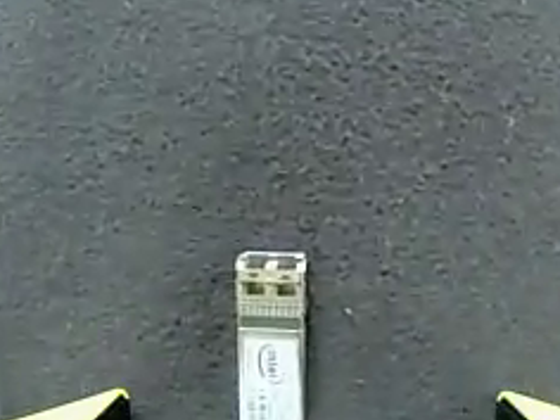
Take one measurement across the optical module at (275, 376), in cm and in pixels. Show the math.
Physical size ≈ 1.4 cm
Edges: (238, 376), (304, 376)
Apparent size = 304 - 238 = 66 px
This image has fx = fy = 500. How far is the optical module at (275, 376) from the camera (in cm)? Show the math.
Distance = focal length · physical size / apparent size = 500 · 1.4 / 66 = 10.6 cm
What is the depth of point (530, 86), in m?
0.11
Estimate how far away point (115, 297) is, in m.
0.11
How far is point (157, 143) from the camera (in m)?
0.11
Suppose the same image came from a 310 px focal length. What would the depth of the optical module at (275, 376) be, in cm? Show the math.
Distance = focal length · physical size / apparent size = 310 · 1.4 / 66 = 6.6 cm
